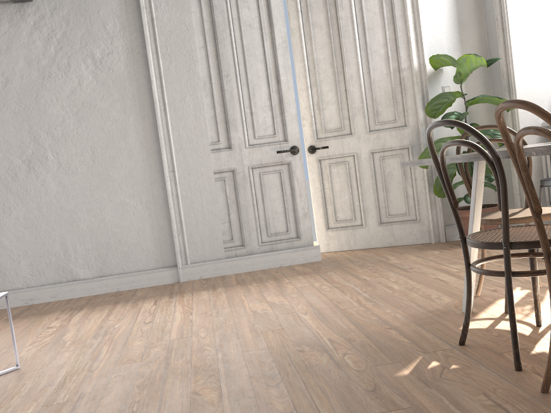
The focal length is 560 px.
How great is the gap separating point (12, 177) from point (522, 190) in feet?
14.0

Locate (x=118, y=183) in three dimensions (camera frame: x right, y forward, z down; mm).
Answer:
(-1315, 4682, -194)

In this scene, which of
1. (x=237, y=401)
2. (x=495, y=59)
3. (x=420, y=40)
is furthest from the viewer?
(x=420, y=40)

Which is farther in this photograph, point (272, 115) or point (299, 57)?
point (299, 57)

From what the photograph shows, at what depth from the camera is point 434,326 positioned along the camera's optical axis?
8.65 feet

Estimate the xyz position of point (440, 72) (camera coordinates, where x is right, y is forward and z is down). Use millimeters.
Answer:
(1467, 5040, -1191)

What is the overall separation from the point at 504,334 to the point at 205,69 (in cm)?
333

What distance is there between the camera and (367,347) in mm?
2456

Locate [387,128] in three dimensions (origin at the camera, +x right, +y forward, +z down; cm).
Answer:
(102, 512, -71)

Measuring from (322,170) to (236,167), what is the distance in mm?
918

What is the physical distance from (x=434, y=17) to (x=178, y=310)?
3.40 meters

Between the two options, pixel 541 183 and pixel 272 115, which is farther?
pixel 272 115

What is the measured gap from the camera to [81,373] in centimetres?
260

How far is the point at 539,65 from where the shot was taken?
15.7 ft

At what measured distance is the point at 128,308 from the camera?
3.95m

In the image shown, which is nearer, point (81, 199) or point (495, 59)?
point (495, 59)

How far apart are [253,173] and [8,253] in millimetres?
2142

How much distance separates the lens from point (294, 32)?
17.2 feet

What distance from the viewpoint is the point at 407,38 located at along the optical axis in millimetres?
5000

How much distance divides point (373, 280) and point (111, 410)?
216cm

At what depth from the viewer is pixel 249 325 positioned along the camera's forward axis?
3.06m

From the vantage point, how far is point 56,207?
15.1ft

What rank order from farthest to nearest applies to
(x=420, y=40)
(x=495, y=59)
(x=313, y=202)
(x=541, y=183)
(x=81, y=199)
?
(x=313, y=202), (x=420, y=40), (x=81, y=199), (x=495, y=59), (x=541, y=183)
